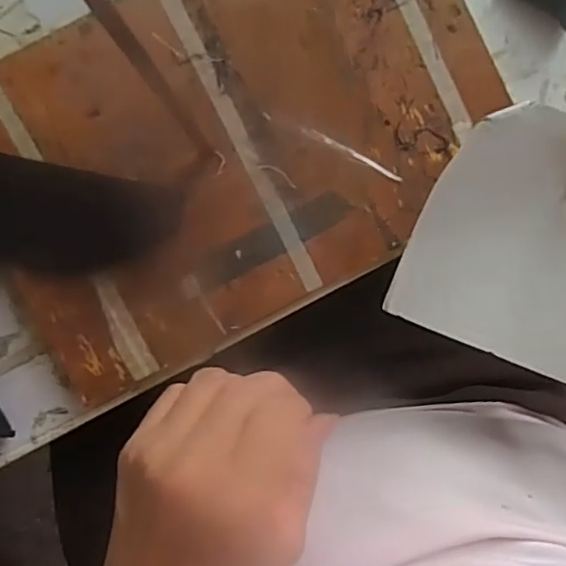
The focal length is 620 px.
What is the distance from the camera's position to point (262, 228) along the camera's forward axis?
0.328 meters

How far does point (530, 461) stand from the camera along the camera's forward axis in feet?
1.028

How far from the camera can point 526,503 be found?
0.288 m

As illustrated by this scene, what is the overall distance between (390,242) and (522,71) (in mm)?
118

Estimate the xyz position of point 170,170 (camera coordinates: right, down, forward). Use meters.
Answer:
(-0.058, -0.058, 0.326)

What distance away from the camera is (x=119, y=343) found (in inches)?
12.98

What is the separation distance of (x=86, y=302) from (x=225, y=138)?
4.41 inches

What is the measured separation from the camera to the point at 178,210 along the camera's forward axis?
1.077 ft

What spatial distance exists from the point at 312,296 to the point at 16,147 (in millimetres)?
171

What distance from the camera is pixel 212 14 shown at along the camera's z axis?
1.073 ft

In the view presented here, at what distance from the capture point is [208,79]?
0.326 metres

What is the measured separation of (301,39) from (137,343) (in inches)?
7.02

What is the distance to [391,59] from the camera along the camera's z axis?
0.327 meters

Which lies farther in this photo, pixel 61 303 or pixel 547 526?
pixel 61 303

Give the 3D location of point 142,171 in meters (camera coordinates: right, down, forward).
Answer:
(-0.072, -0.057, 0.327)

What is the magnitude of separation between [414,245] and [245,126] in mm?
107

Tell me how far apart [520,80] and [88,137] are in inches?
9.11

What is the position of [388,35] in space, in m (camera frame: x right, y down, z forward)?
(0.054, -0.127, 0.326)

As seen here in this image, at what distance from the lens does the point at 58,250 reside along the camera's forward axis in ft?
1.081

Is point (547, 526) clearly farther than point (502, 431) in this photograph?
No
